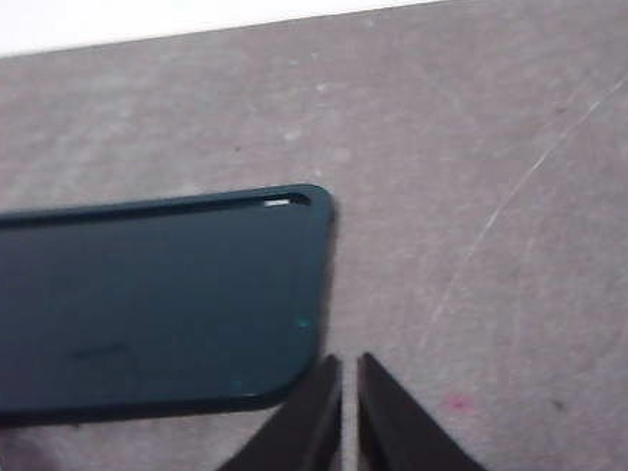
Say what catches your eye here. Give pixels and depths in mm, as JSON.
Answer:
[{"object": "black tray", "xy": [118, 306], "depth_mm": 341}]

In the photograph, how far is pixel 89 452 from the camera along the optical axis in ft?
0.889

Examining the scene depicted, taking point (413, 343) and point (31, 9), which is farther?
point (31, 9)

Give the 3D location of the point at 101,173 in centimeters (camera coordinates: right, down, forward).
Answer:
(-15.2, -4.4, 47.7)

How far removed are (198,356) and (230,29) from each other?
501mm

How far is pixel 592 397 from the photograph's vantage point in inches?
9.88

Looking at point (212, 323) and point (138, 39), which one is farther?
point (138, 39)

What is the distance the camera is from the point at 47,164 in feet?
1.658

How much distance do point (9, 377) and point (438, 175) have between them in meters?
0.257

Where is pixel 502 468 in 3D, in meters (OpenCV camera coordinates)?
(0.067, 0.083, 0.233)

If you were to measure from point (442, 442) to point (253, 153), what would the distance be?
395 mm

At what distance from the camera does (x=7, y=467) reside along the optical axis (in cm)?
27.4

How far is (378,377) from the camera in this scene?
0.357 ft

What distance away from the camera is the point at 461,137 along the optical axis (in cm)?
43.7

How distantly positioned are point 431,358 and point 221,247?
0.141 meters

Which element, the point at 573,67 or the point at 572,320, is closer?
the point at 572,320

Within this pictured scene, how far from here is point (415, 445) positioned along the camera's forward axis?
0.282 ft

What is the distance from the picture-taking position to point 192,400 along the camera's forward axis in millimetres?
278
